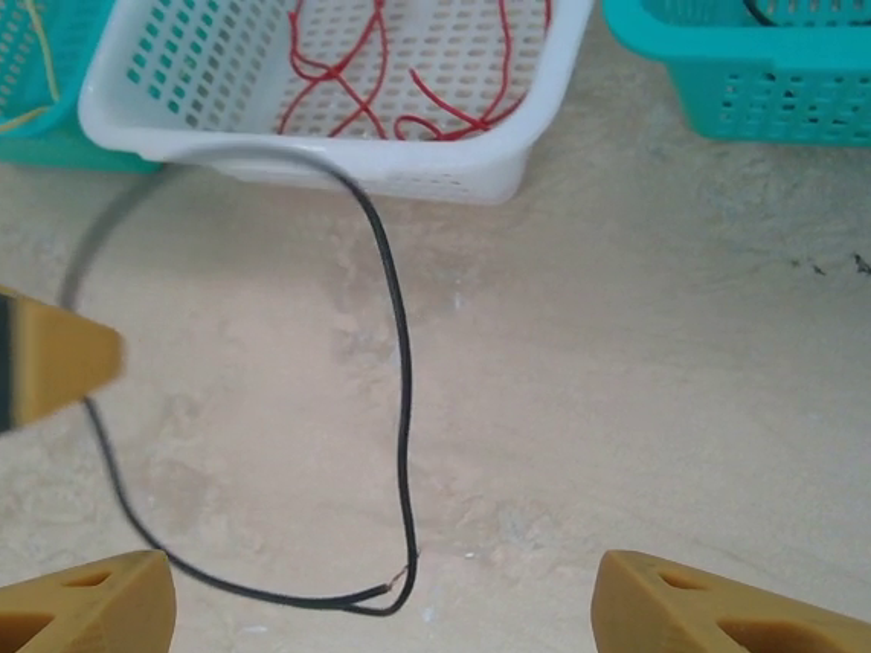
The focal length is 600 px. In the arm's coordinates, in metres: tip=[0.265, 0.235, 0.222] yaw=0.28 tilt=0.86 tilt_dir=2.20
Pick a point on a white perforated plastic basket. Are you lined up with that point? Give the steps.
White perforated plastic basket: at (354, 167)
Spot straight below the gripper: (550, 569)
Offset right in the image ≈ -0.053 m
Offset up in the image ≈ 0.159 m
Image right, in the arm's axes = (cos(yaw), sin(yaw)) = (cos(0.28), sin(0.28)) = (0.961, 0.276)
Image up, in the arm's axes = (-sin(yaw), cos(yaw)) = (-0.276, 0.961)
Move = offset right × image right + offset up × image up = -0.053 × (0.961, 0.276) + 0.159 × (-0.276, 0.961) = (-0.095, 0.138) m
New position = tip + move = (0.265, 0.235) + (-0.095, 0.138) = (0.170, 0.373) m
Length of the move = √((-0.095)² + 0.138²) = 0.168 m
Lined up (within 0.02 m)? 0.168 ≥ 0.02, so no
